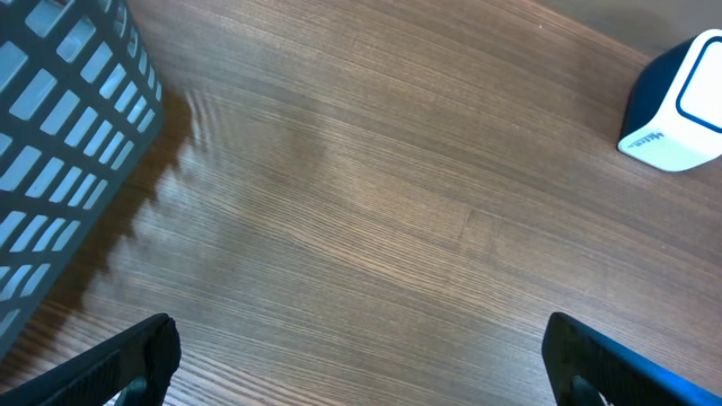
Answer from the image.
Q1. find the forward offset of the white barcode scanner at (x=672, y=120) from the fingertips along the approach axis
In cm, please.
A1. That'd be 30.1 cm.

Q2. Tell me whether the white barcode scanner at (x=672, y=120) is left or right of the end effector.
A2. Easy: right.

